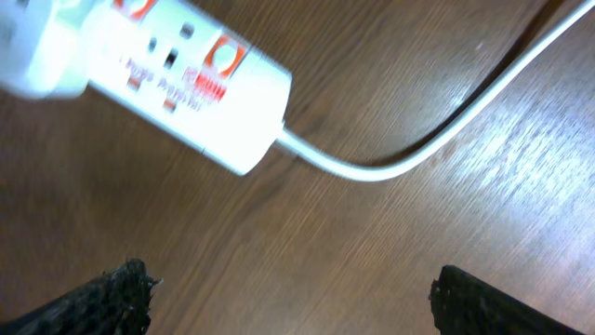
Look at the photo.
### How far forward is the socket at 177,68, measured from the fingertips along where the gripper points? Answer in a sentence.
Moving straight along its axis, the tool tip reaches the level of the socket at 177,68 after 105 millimetres.

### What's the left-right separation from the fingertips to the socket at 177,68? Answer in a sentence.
The side offset from the fingertips to the socket at 177,68 works out to 67 millimetres left.

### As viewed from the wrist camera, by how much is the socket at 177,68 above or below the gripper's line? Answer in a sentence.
In the eye-in-hand camera, the up/down gap between the gripper's aim and the socket at 177,68 is 51 millimetres up.

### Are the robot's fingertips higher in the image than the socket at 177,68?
No.

